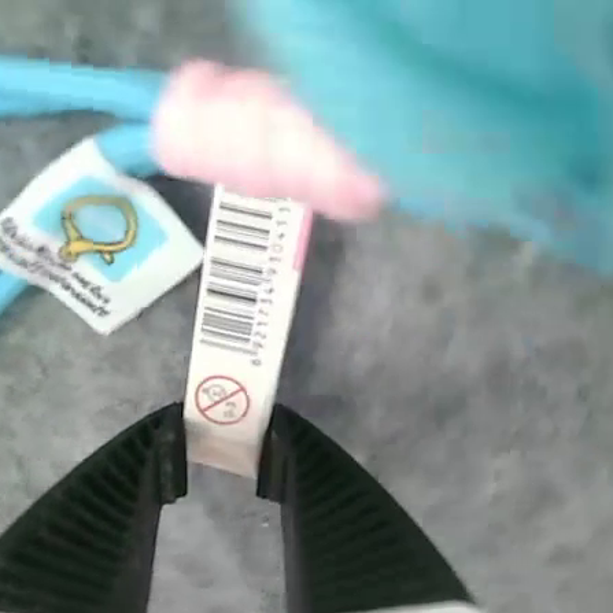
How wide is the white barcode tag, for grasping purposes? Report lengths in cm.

approx. 1.7 centimetres

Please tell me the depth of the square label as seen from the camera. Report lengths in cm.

approx. 10.6 centimetres

